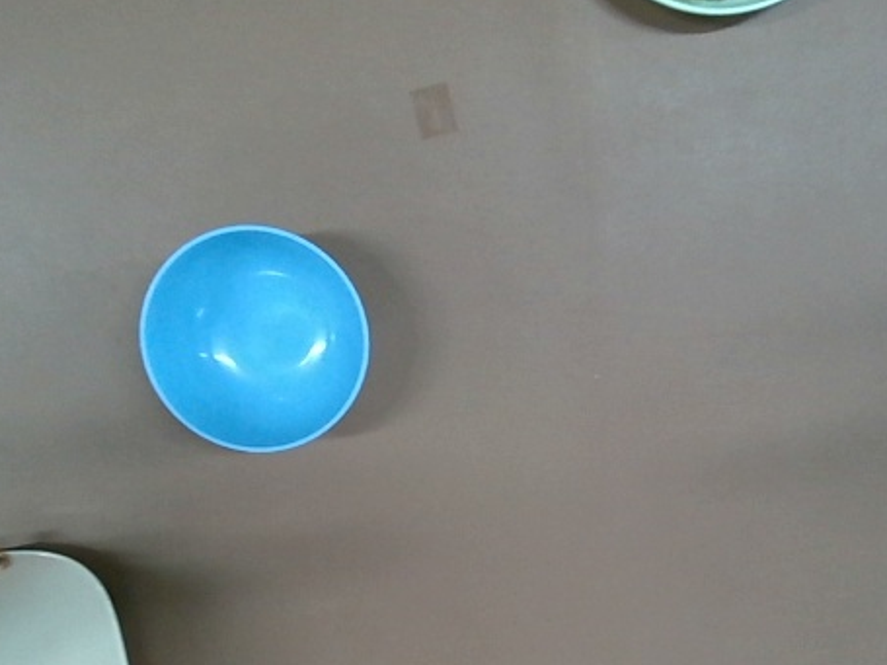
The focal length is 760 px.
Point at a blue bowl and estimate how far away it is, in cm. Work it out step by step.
Position in the image: (252, 332)
Endpoints: (141, 338), (367, 338)
Size in pixels = 367 − 141 = 226 px
Actual size ≈ 13.2 cm
Depth = focal length × actual size / size in pixels = 760 × 13.2 / 226 = 44.4 cm
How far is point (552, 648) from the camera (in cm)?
56.4
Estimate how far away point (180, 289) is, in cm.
45.2
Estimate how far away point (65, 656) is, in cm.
45.8
